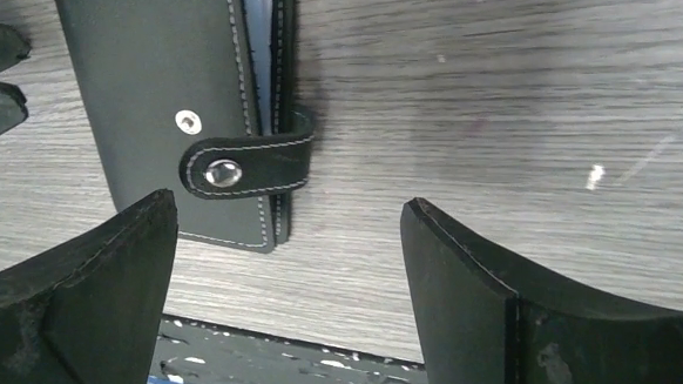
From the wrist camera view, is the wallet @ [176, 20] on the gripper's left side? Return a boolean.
true

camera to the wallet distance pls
approximately 146 millimetres

